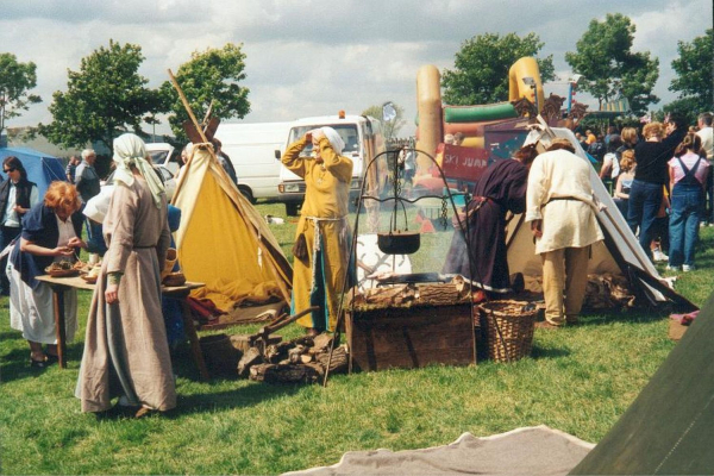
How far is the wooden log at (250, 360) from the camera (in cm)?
586.7
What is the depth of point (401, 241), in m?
5.785
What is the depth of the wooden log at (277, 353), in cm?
604.3
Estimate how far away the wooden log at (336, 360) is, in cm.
582.8
